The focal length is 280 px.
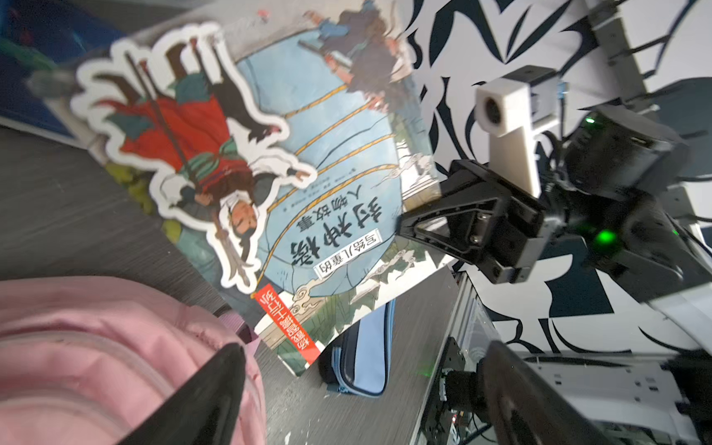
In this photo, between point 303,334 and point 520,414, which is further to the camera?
point 303,334

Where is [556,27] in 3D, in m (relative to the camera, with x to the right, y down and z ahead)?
(0.367, -0.334, 0.477)

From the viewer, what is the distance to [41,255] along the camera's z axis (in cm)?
23.1

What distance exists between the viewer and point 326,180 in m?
0.178

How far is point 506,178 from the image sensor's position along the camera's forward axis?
22.9 cm

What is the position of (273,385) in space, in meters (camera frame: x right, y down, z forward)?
(-0.097, 0.177, 0.340)

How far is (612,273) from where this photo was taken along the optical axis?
0.837ft

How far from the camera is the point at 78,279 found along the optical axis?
0.230 m

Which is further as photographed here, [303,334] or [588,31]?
[588,31]

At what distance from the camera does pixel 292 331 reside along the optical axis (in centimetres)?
22.1

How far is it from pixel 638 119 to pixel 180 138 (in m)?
0.318

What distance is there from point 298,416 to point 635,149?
0.417 m

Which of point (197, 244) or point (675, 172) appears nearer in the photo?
point (197, 244)

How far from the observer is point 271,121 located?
0.494 ft

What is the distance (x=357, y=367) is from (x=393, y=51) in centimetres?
35.2

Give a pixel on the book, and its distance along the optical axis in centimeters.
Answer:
(341, 157), 17.5 centimeters

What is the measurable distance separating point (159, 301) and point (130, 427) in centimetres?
8.5

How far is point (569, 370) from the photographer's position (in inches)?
17.85
